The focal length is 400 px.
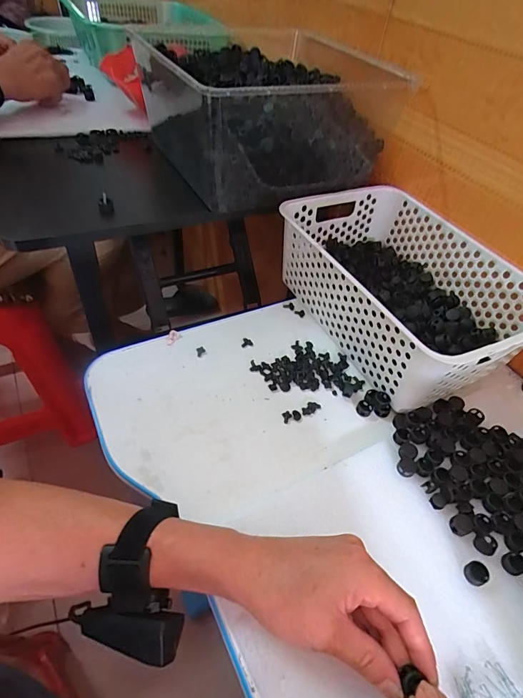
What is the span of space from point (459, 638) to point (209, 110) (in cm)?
55.1

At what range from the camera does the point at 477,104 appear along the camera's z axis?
462 millimetres

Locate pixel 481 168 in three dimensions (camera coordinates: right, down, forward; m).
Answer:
(0.265, -0.217, 0.482)

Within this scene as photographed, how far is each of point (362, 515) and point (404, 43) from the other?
573 millimetres

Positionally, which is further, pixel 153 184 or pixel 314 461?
pixel 153 184

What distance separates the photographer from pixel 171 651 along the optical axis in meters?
0.285

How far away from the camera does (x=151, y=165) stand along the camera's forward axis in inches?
24.17

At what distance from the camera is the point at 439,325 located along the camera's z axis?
0.481m

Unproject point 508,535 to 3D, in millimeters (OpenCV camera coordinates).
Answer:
(217, 163, 351)

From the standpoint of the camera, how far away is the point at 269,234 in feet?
4.930

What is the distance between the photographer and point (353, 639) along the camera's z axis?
0.257 meters

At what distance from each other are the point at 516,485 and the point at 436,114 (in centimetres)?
44.4

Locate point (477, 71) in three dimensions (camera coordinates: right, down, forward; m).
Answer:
(0.241, -0.309, 0.447)

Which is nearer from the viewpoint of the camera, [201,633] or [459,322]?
[459,322]

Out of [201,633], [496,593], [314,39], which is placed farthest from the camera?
[201,633]

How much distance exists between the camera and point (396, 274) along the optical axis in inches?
22.28

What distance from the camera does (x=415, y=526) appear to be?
356mm

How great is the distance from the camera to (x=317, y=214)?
1.834ft

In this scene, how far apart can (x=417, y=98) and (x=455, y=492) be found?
1.570 ft

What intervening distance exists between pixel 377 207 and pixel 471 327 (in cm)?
22.9

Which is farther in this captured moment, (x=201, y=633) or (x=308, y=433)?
(x=201, y=633)

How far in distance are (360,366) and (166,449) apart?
0.244m

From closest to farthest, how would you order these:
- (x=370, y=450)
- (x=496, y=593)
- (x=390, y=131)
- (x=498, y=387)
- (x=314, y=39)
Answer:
1. (x=496, y=593)
2. (x=370, y=450)
3. (x=498, y=387)
4. (x=390, y=131)
5. (x=314, y=39)
